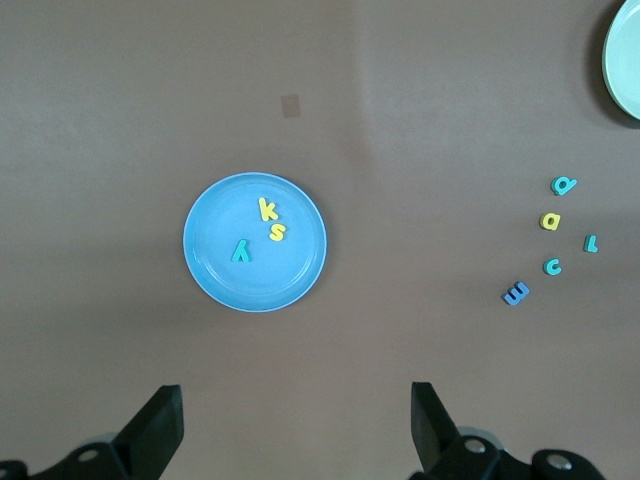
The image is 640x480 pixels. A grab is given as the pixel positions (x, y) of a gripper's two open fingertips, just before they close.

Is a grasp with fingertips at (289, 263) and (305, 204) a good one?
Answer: No

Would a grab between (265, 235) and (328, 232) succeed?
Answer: Yes

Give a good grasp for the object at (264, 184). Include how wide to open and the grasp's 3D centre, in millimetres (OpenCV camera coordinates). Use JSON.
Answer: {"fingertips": [[262, 236], [289, 225]], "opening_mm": 41, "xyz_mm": [-68, -19, 559]}

